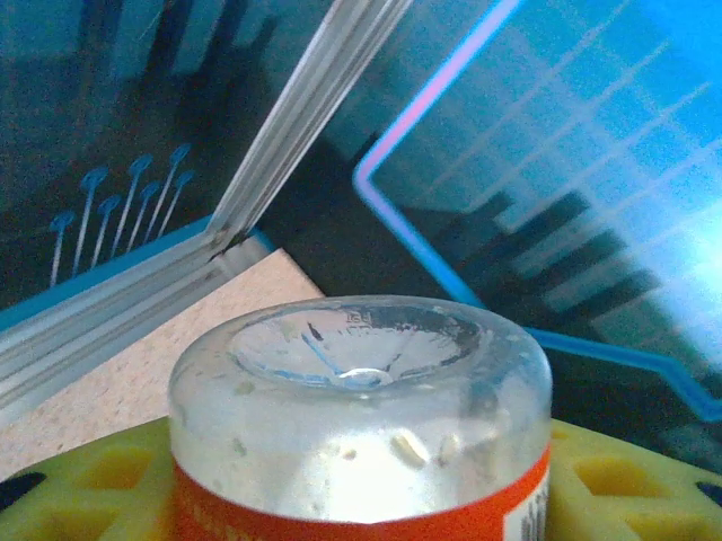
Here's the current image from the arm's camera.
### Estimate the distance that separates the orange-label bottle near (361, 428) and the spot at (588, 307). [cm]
It comes to 39.3 centimetres.

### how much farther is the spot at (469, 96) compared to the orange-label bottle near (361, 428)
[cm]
Something like 30.8 centimetres.

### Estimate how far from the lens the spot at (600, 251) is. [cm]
36.4 centimetres or so.

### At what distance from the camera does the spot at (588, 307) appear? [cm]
Estimated at 38.9 centimetres.

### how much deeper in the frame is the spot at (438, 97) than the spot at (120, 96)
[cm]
About 12.0 centimetres.

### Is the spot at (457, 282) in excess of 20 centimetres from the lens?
yep

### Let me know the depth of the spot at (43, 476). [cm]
About 6.3 centimetres.

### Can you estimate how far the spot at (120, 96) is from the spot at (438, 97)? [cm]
Roughly 24.3 centimetres in a straight line.

